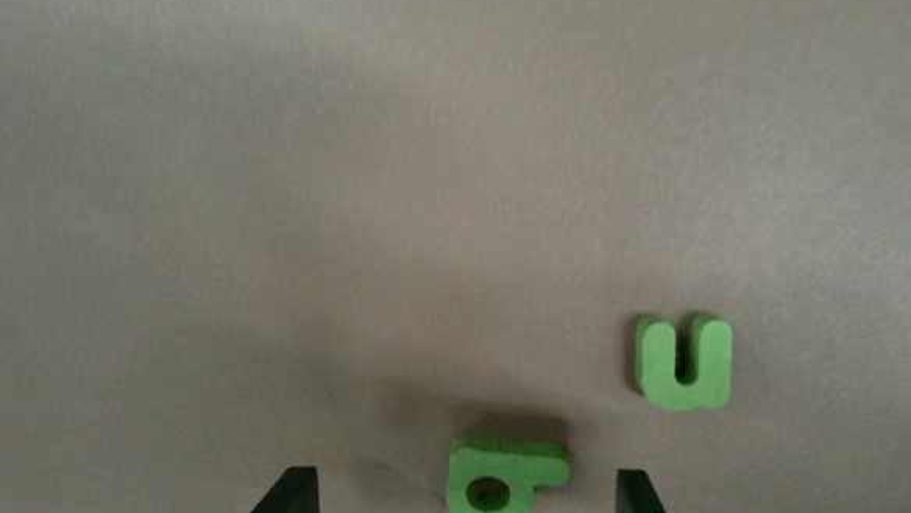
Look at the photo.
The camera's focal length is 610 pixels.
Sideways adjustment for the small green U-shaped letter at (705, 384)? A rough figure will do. 6 cm to the right
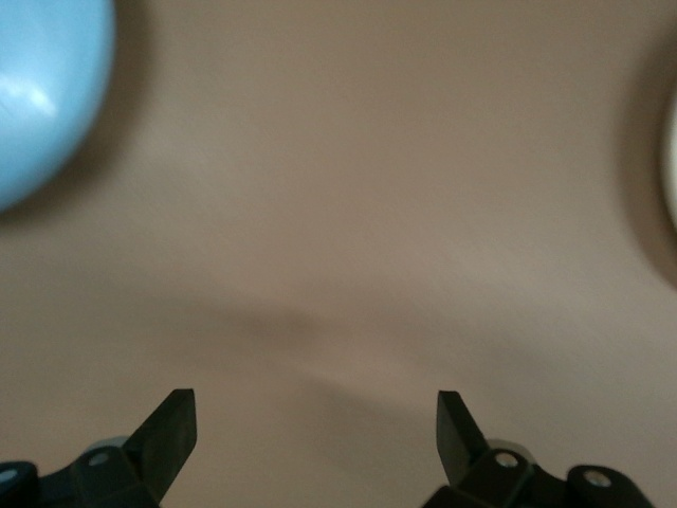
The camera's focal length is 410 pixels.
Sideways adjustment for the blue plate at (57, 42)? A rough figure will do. 13 cm to the left
